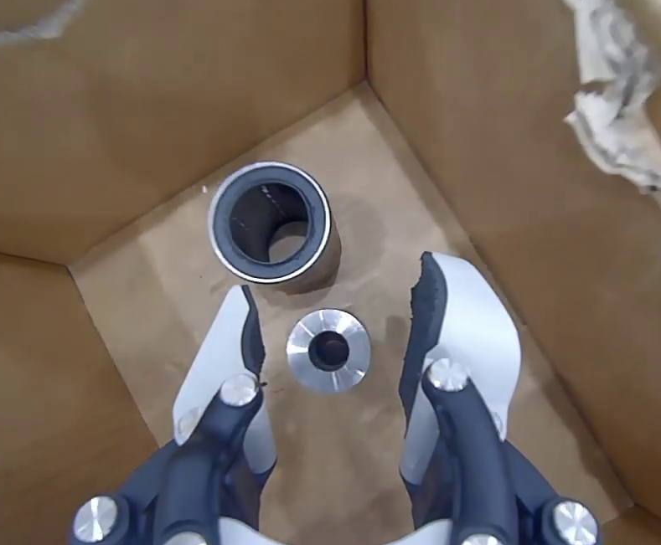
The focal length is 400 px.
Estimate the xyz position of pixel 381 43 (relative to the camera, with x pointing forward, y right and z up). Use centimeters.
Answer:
(19.2, 2.4, 11.1)

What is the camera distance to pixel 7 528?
5.13 inches

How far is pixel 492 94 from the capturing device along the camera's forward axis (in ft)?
0.426

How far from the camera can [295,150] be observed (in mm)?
240

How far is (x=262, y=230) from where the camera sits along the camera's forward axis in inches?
8.31

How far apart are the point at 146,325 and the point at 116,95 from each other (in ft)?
0.428

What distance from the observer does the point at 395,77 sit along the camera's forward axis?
0.660ft

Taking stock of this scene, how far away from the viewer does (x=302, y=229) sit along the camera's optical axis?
23.2 centimetres

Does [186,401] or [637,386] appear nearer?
[186,401]

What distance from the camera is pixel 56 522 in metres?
0.148

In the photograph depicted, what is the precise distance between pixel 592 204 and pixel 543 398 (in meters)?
0.137

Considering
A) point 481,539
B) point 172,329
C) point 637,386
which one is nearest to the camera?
point 481,539

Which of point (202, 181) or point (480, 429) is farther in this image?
point (202, 181)

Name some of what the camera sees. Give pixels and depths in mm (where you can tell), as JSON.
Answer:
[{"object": "small silver bushing", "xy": [330, 352], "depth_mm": 181}, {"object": "larger dark ring", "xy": [271, 231]}]

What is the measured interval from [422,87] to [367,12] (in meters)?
0.049

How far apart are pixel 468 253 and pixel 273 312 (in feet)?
0.383

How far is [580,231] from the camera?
12.4cm

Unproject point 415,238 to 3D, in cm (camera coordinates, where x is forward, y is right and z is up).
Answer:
(22.7, 4.7, 2.0)
